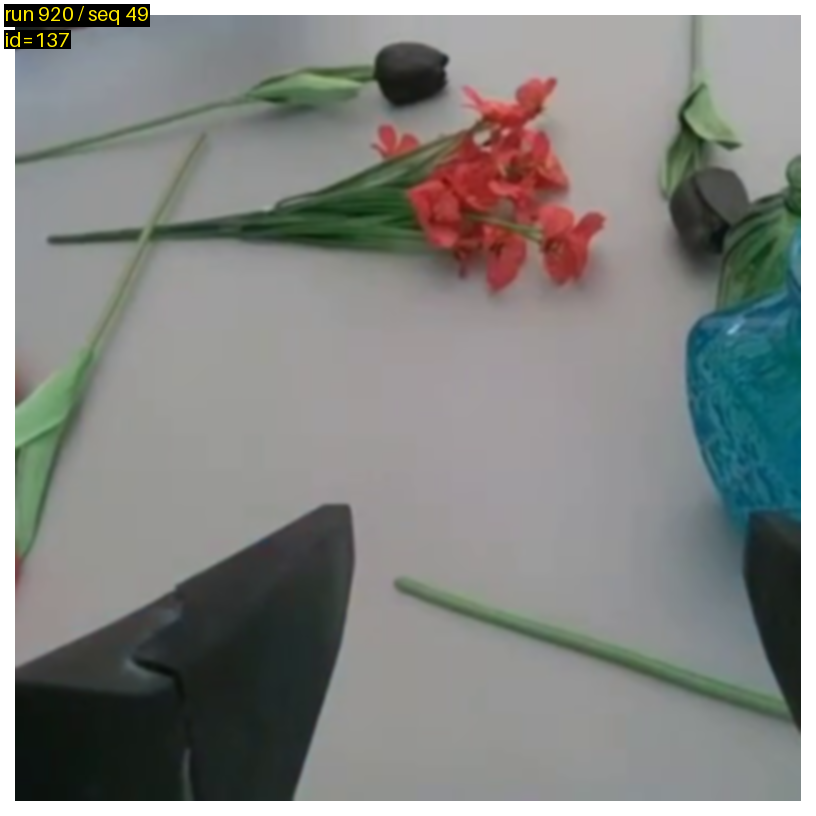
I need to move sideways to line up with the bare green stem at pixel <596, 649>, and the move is 0.026 meters right.
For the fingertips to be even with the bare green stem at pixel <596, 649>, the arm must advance 0.105 meters.
